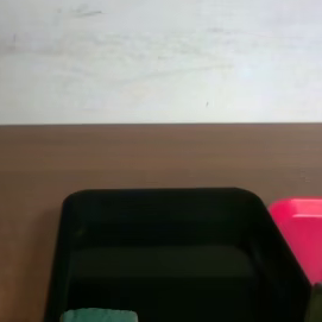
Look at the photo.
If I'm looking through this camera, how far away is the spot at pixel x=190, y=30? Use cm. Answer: 57.5 cm
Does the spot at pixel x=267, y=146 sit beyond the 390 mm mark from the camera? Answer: yes
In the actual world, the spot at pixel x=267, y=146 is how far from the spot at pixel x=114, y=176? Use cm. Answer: 23.5 cm
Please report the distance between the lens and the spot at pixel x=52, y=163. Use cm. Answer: 50.3 cm
